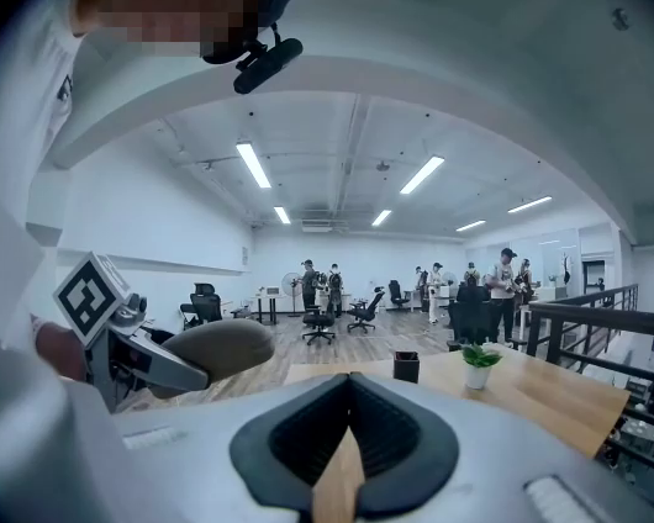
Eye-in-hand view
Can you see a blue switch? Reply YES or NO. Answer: NO
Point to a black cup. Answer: <405, 366>
